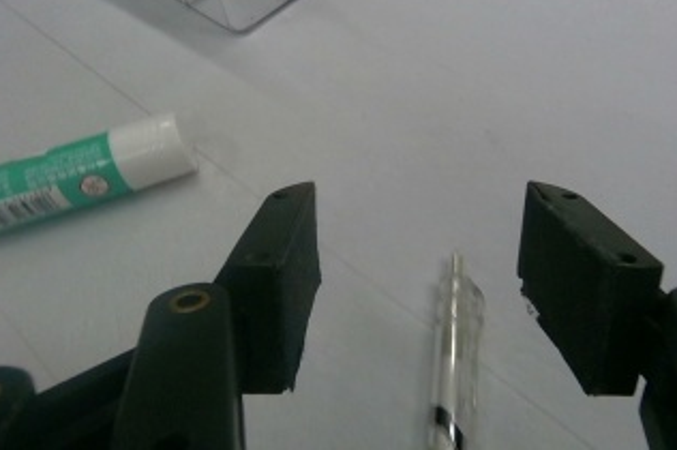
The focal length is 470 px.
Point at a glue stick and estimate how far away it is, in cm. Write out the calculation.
Location: (103, 166)
Edge pixels: (45, 153), (63, 213)
Size in the image = √((63 - 45)² + (213 - 153)²) = 63 px
Physical size ≈ 2.3 cm
Distance from the camera = focal length · physical size / size in the image = 470 · 2.3 / 63 = 17.2 cm
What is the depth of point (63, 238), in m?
0.183
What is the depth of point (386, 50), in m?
0.237
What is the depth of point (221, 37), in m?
0.245
